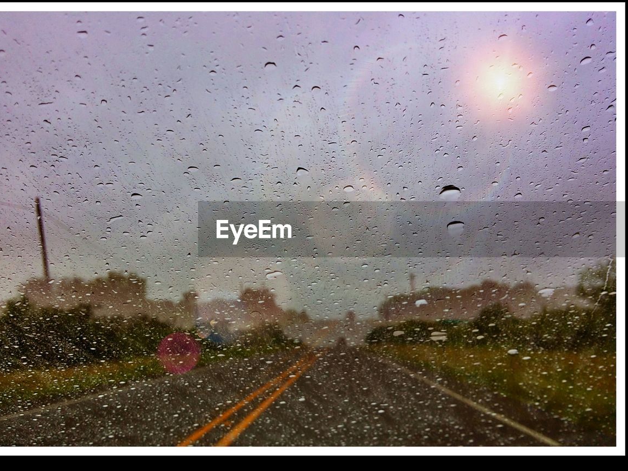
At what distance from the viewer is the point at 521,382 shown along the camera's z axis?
269 centimetres

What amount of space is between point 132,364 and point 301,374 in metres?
1.59

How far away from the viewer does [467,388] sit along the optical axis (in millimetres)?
2783

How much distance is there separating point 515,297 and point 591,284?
1.61 ft

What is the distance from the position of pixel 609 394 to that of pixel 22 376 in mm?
4464

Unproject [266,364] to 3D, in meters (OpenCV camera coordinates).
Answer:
(-0.48, 1.28, 3.25)

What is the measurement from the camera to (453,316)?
2.81m

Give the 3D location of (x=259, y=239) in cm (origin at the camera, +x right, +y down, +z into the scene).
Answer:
(-41, 3, 239)

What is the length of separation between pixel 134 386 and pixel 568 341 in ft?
12.0

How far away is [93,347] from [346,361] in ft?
7.59

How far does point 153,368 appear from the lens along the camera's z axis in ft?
9.89

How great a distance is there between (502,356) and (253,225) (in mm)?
2284

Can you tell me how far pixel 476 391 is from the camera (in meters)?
2.75

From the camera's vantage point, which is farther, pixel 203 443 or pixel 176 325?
pixel 176 325

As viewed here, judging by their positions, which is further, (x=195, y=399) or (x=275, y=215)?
(x=195, y=399)

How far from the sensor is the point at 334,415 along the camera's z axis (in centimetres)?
262

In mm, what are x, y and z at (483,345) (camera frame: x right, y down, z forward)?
(1394, 905, 2778)

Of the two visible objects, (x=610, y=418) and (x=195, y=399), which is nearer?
(x=610, y=418)

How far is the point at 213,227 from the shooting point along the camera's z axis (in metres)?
2.38

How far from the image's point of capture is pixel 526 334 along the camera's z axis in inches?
108

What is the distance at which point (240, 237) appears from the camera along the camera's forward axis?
92.7 inches
